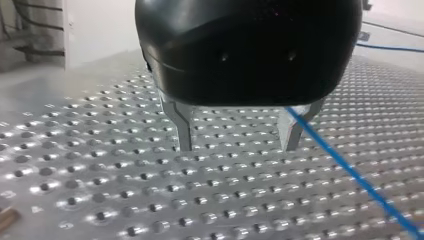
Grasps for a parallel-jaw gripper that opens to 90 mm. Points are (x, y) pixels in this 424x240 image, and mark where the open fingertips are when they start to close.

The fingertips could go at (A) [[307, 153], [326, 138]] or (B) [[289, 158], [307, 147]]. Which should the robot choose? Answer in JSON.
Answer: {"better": "A", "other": "misses"}

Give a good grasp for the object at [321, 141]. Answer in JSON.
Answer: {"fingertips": [[309, 153], [329, 141]]}

